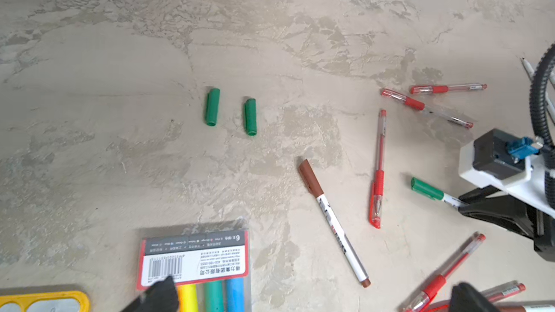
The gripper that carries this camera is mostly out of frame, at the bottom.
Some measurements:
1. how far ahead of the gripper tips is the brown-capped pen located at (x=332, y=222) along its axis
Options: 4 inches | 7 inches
7 inches
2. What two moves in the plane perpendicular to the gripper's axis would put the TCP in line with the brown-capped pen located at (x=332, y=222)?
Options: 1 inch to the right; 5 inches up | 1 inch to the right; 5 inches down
1 inch to the right; 5 inches down
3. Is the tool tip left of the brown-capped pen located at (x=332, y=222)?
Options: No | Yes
Yes
